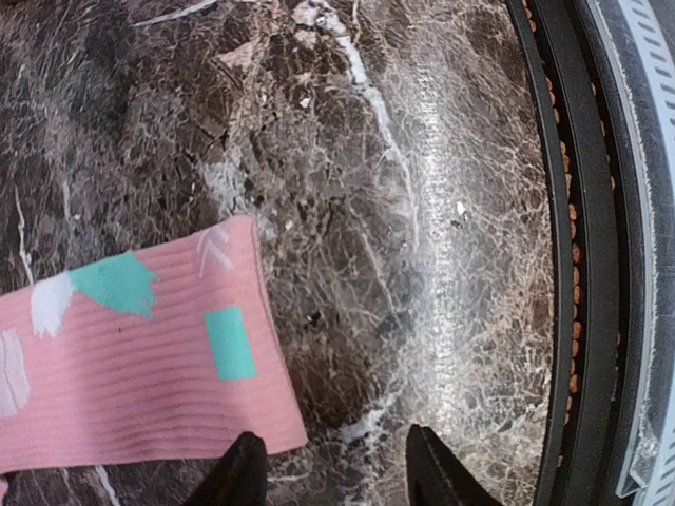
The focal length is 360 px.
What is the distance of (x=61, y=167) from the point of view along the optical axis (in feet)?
0.422

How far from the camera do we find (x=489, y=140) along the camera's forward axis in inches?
5.12

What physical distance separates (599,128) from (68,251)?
247 mm

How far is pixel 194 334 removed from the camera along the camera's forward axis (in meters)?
0.124

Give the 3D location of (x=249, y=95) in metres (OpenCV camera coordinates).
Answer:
(-0.031, -0.062, 0.130)

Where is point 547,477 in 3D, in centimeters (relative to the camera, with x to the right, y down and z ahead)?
(10.2, 10.4, 12.5)

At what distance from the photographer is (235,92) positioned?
130 millimetres

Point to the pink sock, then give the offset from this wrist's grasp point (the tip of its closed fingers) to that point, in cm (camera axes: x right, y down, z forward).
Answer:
(128, 359), offset (-8.1, -1.2, 3.1)

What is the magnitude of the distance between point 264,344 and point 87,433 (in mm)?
96

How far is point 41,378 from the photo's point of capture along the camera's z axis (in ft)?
0.392

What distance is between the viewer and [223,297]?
12.4 centimetres

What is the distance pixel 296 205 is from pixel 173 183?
0.161 ft

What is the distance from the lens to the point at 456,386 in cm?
12.7

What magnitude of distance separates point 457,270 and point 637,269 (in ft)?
0.325

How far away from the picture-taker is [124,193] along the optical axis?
0.128 metres
